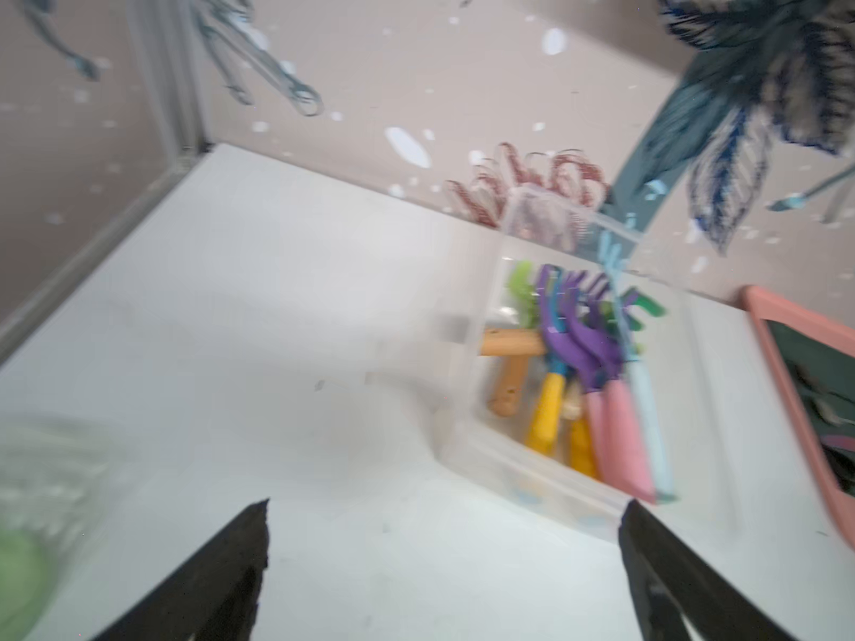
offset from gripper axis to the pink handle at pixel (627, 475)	131 millimetres right / 125 millimetres down
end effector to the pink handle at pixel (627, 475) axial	119 millimetres
